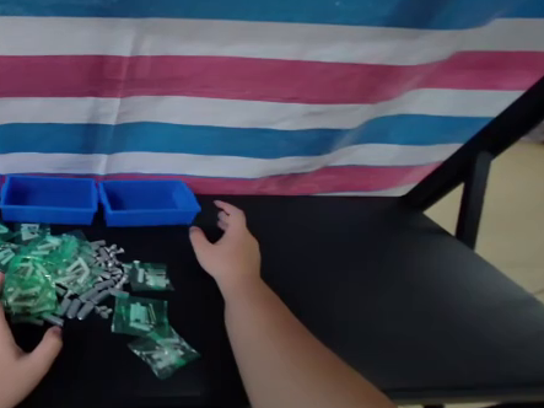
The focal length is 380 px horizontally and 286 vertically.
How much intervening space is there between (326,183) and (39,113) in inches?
22.87

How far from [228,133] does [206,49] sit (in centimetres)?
18.0

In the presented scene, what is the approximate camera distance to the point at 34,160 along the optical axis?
0.51 metres

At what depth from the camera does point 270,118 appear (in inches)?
24.21

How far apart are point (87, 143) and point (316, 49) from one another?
0.33m

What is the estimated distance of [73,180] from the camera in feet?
1.84

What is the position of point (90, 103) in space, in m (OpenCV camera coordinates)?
(-0.214, -0.174, 0.467)

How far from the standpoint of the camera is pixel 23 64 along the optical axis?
0.37 meters

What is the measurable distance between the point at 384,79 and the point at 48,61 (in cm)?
44.9

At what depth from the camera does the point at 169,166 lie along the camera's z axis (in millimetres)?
644

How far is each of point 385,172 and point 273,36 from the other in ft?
1.53

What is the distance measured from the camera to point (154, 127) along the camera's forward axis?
56.0cm

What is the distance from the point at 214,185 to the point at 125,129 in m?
0.23

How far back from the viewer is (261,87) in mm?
562

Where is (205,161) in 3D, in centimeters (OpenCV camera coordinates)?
(-9.4, -8.9, 66.7)

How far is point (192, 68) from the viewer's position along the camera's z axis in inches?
19.33

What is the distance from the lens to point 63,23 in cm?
35.7

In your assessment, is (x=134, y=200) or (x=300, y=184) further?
(x=300, y=184)

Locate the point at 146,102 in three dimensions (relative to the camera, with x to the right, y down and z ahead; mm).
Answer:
(-149, -181, 508)
